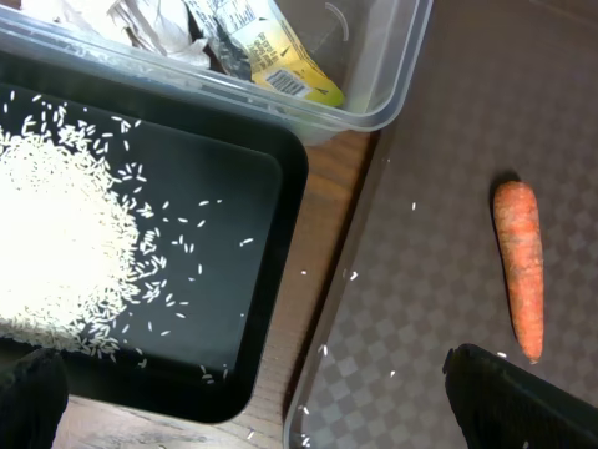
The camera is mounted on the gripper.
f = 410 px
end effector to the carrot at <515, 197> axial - 7 in
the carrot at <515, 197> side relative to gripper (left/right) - Right
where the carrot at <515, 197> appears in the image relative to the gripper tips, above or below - Above
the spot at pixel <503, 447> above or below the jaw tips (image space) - Below
